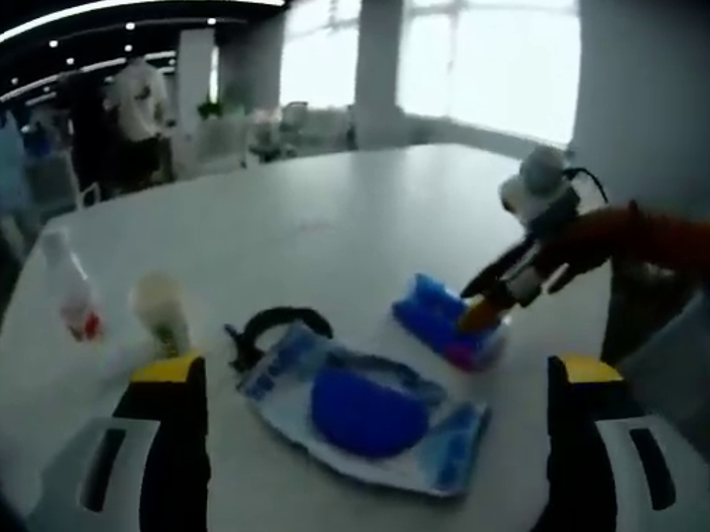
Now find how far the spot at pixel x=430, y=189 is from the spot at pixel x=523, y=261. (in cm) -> 68.1 centimeters
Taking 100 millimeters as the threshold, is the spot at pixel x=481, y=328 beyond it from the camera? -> yes
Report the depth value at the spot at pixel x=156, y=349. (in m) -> Roughly 0.290 meters.
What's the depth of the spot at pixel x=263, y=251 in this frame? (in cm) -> Looks like 50.7 centimeters.
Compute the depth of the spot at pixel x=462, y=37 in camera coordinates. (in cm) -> About 184.5 centimeters.
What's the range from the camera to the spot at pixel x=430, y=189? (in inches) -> Approximately 34.4 inches.
